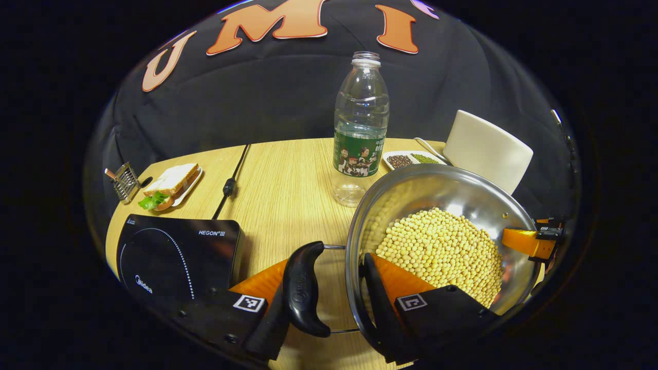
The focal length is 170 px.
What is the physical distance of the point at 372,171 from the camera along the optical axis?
0.645 feet

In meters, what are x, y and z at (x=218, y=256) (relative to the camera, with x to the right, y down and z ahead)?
(-0.100, 0.073, 0.110)

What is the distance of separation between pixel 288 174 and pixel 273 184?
0.04 m

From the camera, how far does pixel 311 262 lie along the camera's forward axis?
10.9cm

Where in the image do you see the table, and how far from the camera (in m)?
[288, 180], 0.287 m

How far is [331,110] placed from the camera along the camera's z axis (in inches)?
17.22

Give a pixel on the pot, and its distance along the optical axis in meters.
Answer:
(442, 231), 0.176 meters

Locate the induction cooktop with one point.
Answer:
[177, 257]

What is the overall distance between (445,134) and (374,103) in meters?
0.58

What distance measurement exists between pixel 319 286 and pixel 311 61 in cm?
52.6

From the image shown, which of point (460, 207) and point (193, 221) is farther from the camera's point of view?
point (460, 207)

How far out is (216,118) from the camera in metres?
0.38

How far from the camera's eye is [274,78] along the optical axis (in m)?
0.34

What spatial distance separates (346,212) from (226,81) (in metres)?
0.50

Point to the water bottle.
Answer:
(360, 128)

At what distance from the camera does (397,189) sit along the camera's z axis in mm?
167

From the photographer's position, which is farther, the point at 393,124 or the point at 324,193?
the point at 393,124

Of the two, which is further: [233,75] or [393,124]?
[393,124]

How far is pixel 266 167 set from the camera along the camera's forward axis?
31.9 centimetres

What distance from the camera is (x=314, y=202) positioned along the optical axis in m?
0.25

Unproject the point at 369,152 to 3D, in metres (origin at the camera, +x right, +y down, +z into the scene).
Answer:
(0.045, -0.041, 0.174)
